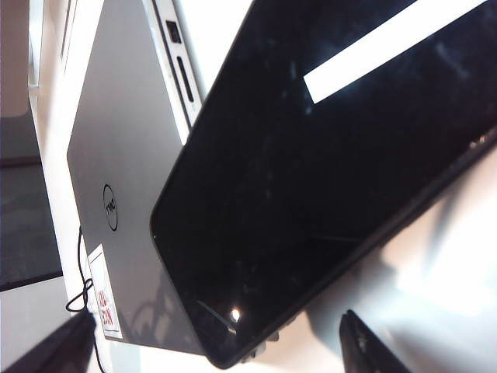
How should I move — left/right, up/down — so the gripper aims at the silver Dell laptop at (138, 108)?
1. 0.061 meters to the right and 0.011 meters up 2. 0.061 meters to the left and 0.011 meters up
2. 0.061 meters to the left and 0.011 meters up

Need depth of the phone at (292, 179) from the camera.
1. 0.563 meters 2. 0.325 meters 3. 0.109 meters 4. 0.188 meters
3. 0.109 meters

Compute the lateral displacement of the Dell logo at (109, 200) from the center of the fingertips.
1. 0.114 meters to the right 2. 0.114 meters to the left
2. 0.114 meters to the left

Checking alignment with the phone at (292, 179): does the arm go left or right?
1. left 2. right
2. right

Vertically, in the tool's frame, how far is it from the tool tip's line to the phone at (292, 179)?
1. 0.027 meters up 2. 0.027 meters down
1. 0.027 meters up

